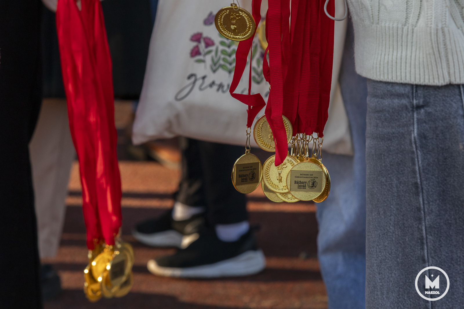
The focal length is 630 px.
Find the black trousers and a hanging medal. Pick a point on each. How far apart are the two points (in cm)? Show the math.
Black trousers: pixel (211, 180), depth ≈ 132.5 cm
Hanging medal: pixel (306, 179), depth ≈ 75.5 cm
Difference in the image plane ≈ 13.5 cm
Depth difference = 132.5 - 75.5 = 57.0 cm
Straight-line distance = √(difference in the image plane² + depth difference²) = √(13.5² + 57.0²) = 58.6 cm
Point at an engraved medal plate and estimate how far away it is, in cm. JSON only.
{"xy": [235, 23], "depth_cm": 75.1}
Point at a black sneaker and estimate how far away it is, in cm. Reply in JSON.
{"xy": [210, 257], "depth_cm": 136.9}
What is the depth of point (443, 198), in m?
0.698
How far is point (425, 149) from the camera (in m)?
0.698
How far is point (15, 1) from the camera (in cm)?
77.5
